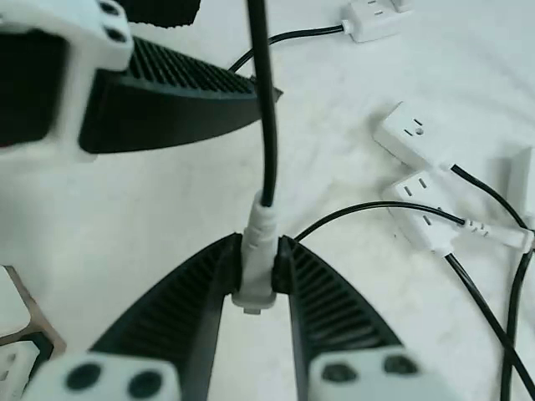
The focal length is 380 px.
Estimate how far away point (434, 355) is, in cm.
23.4
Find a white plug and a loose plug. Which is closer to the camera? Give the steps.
White plug: at (257, 288), depth ≈ 12.9 cm
Loose plug: at (495, 236), depth ≈ 26.0 cm
Compare the depths: 12.9 < 26.0
Closer: white plug
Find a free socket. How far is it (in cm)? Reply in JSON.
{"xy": [411, 133], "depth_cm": 27.4}
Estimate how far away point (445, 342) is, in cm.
23.7
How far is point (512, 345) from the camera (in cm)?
23.6
